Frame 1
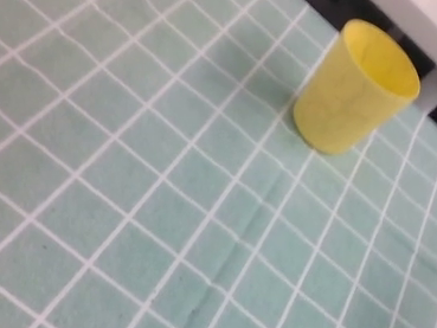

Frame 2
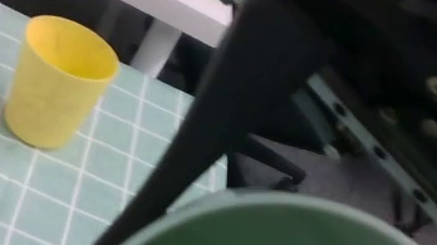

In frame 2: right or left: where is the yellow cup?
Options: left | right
left
